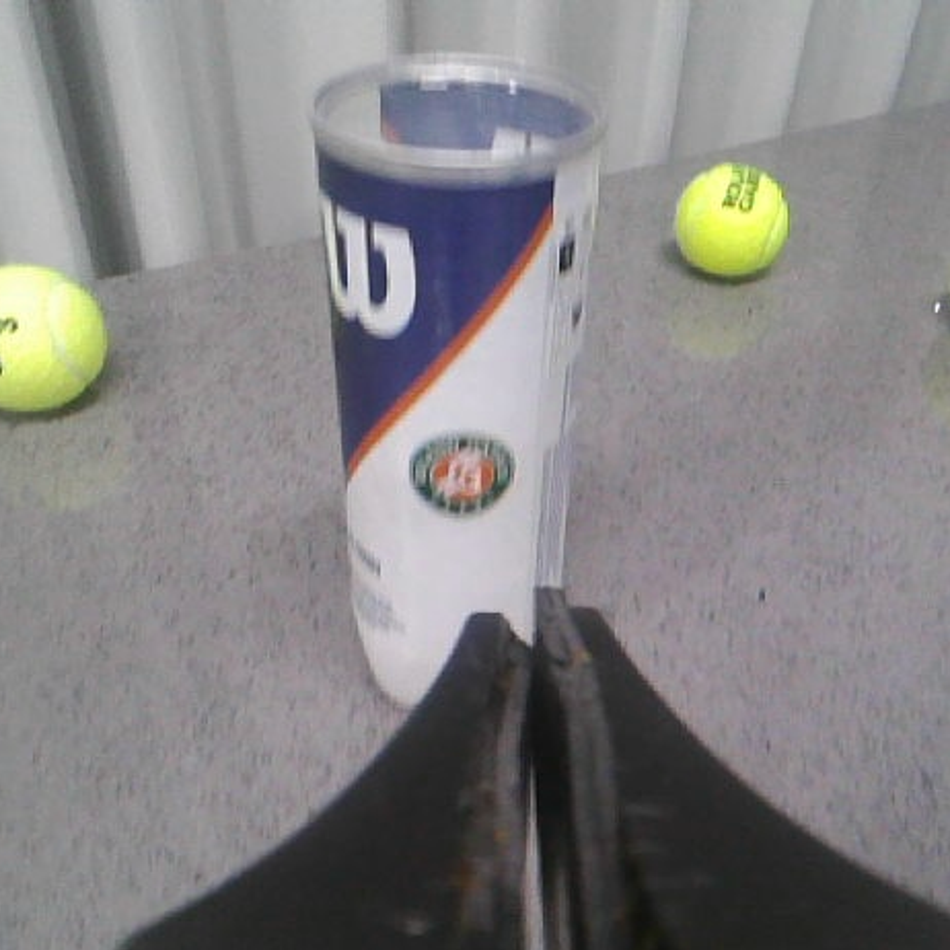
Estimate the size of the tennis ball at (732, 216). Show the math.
True size ≈ 6.6 cm
Edges: (732, 163), (732, 276)
Size in pixels = 276 − 163 = 113 px
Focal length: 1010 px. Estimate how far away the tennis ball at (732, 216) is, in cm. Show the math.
Distance = focal length × true size ÷ size in pixels = 1010 × 6.6 ÷ 113 = 59.0 cm
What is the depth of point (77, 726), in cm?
34.7
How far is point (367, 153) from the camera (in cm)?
22.5
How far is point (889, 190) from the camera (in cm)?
73.1
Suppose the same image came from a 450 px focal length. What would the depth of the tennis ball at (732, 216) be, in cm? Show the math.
Distance = focal length × true size ÷ size in pixels = 450 × 6.6 ÷ 113 = 26.3 cm
